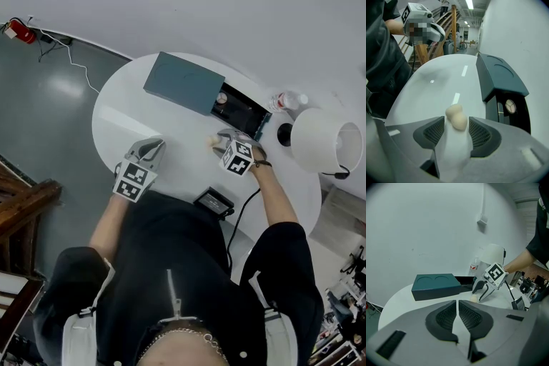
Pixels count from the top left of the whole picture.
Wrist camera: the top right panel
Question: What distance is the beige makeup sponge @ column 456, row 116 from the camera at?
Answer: 109 mm

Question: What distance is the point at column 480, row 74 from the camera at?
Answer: 203 mm

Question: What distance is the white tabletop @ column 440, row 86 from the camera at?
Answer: 195 mm

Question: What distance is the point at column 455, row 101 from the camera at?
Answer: 160 mm

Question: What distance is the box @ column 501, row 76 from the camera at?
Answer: 127 mm

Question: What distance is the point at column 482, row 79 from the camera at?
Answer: 184 mm

